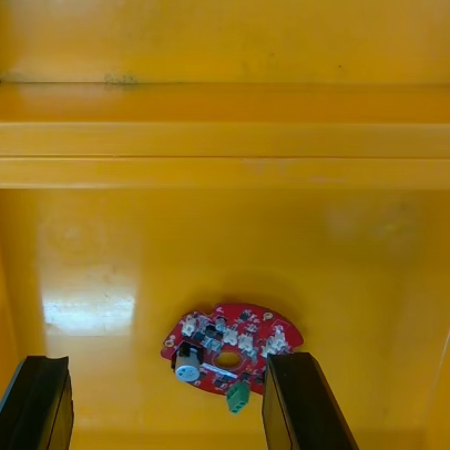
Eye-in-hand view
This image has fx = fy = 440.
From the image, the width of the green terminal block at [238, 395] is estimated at 0.015m.
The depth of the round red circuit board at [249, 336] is 0.279m.
